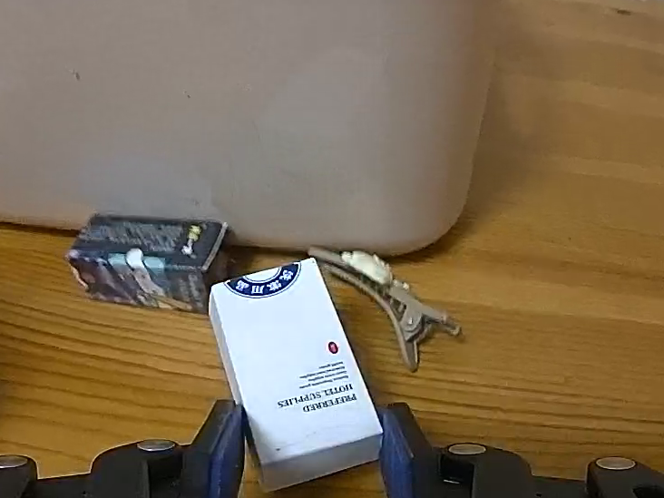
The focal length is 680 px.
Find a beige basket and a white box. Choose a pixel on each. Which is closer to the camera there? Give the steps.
Beige basket: at (249, 34), depth ≈ 17.2 cm
White box: at (295, 378), depth ≈ 15.0 cm
Depths: 15.0 < 17.2
Answer: white box
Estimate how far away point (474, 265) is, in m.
0.243
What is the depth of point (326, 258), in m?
0.228
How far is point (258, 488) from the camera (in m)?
0.183
